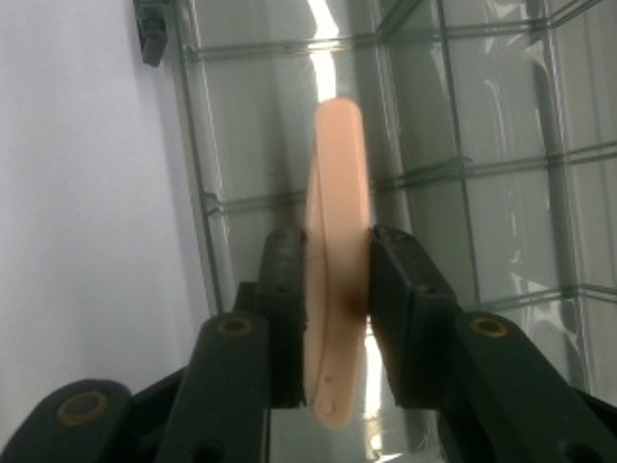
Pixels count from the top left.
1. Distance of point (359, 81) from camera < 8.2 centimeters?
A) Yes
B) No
B) No
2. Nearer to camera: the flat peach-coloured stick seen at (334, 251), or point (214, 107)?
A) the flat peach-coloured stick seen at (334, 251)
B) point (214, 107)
A) the flat peach-coloured stick seen at (334, 251)
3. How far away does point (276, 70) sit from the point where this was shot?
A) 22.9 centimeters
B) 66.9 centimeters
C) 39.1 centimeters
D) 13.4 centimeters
D) 13.4 centimeters
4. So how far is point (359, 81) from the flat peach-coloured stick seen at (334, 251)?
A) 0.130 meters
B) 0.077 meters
B) 0.077 meters
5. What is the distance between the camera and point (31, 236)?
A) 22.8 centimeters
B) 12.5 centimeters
B) 12.5 centimeters
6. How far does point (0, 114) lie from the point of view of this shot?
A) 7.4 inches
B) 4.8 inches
B) 4.8 inches
